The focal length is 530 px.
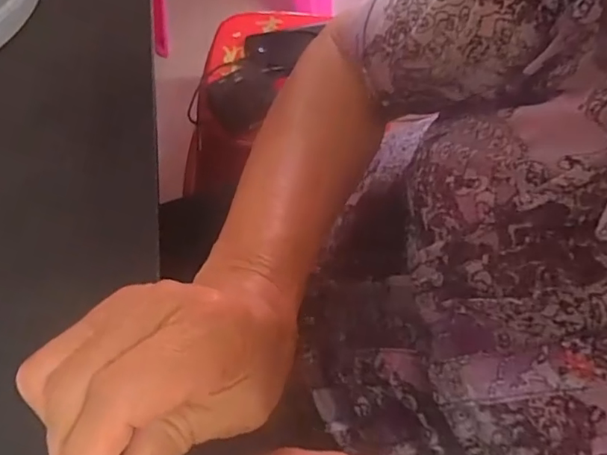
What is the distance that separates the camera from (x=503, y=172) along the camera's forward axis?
0.814 ft

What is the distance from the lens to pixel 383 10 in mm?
294

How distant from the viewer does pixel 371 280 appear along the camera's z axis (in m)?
0.349

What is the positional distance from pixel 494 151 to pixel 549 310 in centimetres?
7.1

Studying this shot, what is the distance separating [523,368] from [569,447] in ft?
0.104

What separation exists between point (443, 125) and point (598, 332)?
0.124 meters

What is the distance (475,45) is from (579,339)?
0.130 metres

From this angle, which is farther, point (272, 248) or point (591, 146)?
point (272, 248)

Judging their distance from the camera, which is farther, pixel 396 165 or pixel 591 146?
pixel 396 165

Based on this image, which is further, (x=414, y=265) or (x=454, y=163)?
(x=414, y=265)

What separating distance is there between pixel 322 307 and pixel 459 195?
153mm

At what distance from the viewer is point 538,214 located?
235 mm

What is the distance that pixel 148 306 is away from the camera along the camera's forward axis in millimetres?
190

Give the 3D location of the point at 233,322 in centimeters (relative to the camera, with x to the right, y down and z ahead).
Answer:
(-2.5, 3.2, 18.5)

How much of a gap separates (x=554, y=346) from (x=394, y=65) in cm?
14.9

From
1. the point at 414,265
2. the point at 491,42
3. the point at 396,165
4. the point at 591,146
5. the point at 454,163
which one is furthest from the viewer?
the point at 396,165

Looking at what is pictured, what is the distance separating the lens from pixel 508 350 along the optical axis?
26.5 centimetres

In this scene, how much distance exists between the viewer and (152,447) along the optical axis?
0.184m

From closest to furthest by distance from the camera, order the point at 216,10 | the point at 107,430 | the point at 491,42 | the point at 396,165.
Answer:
the point at 107,430 < the point at 491,42 < the point at 396,165 < the point at 216,10

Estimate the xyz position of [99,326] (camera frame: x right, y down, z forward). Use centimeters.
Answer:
(-7.5, 3.6, 19.0)

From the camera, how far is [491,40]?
24.6 centimetres

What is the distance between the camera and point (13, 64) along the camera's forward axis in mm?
332

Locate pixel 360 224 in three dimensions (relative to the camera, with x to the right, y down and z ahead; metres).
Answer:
(0.037, -0.004, 0.385)
